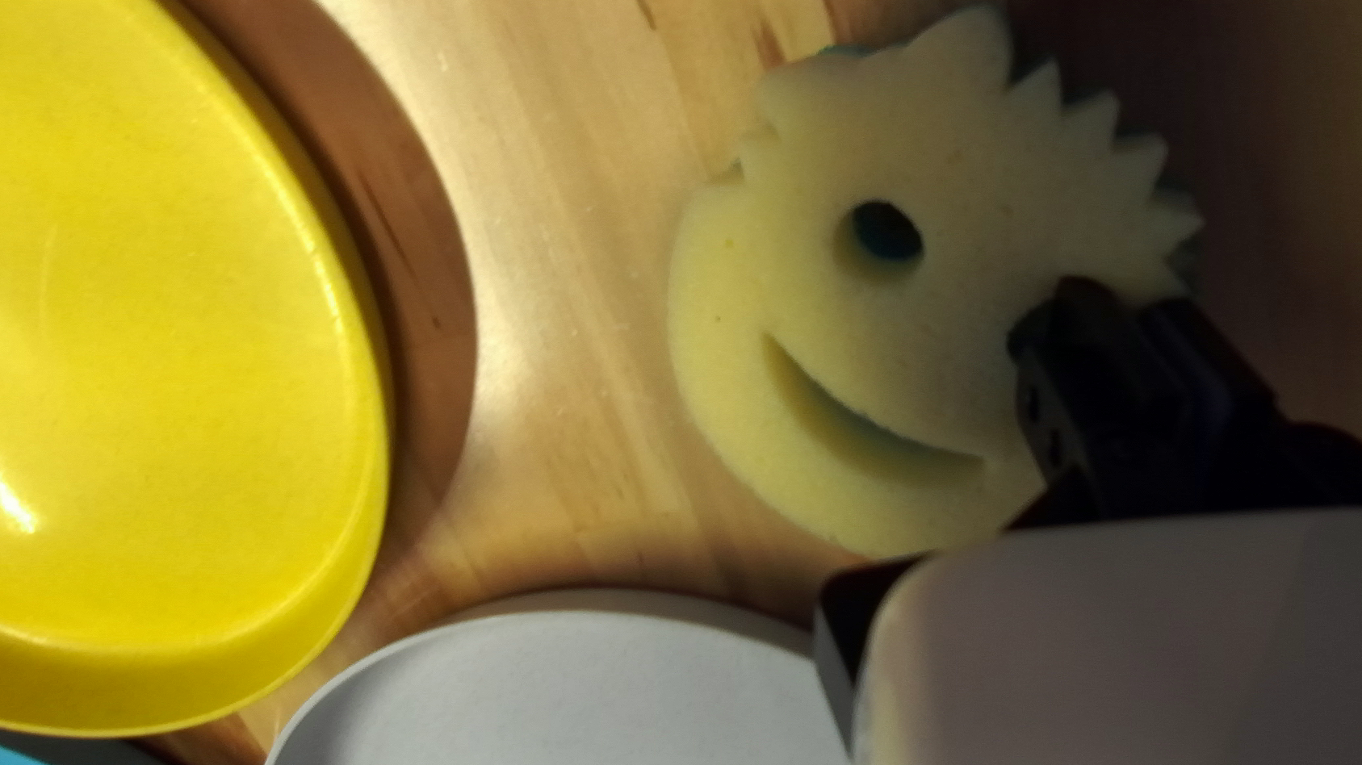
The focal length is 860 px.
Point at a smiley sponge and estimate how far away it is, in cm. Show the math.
Location: (928, 190)
Endpoints: (755, 491), (1056, 68)
Size in the image = sqrt((1056 - 755)^2 + (491 - 68)^2) = 519 px
Real size: about 9.3 cm
Distance from the camera = focal length * real size / size in the image = 860 * 9.3 / 519 = 15.4 cm
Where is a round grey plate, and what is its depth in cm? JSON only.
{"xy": [589, 691], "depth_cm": 25.9}
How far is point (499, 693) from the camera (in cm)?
26.3
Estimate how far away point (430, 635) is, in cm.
22.8
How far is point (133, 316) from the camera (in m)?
0.221
